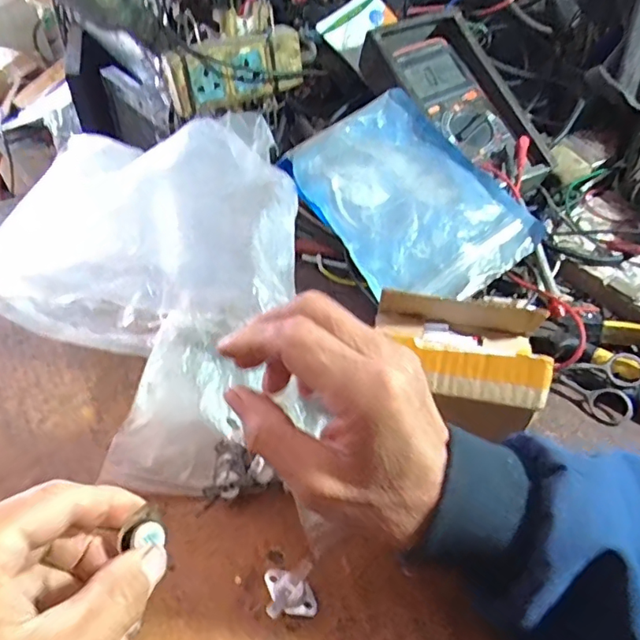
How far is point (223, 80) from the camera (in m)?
0.51
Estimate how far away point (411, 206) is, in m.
0.45
